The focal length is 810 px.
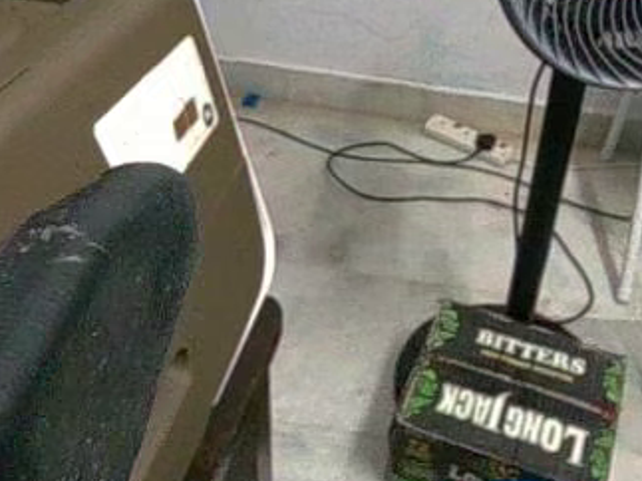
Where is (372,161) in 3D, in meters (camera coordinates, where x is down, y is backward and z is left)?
(-0.140, -1.445, -0.093)

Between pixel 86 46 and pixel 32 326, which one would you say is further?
pixel 86 46

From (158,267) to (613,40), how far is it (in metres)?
0.643

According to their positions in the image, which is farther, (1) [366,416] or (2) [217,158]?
(1) [366,416]

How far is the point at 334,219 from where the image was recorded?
1326 millimetres

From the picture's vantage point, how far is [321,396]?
1.074m

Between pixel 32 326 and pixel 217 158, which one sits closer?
pixel 32 326

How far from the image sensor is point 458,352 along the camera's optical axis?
94.2cm

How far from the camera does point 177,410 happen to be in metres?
0.387

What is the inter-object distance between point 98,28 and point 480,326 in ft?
2.334

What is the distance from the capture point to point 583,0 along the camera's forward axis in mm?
640

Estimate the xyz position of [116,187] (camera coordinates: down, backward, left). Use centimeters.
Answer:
(-0.6, -8.7, 2.1)

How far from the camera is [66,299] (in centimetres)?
6.9

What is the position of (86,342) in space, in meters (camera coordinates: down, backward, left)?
(0.008, -0.071, 0.019)

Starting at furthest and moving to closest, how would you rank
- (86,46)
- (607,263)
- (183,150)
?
(607,263), (183,150), (86,46)

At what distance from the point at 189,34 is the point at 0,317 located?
1.147 ft

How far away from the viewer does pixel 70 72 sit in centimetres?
31.5

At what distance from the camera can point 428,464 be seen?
0.917 meters

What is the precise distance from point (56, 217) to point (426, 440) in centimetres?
85.4

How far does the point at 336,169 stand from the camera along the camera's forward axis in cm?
142.0

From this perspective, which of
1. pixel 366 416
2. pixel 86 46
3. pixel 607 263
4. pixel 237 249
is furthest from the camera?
pixel 607 263

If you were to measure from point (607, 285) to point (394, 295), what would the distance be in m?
0.336

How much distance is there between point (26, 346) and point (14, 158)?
23.8 cm
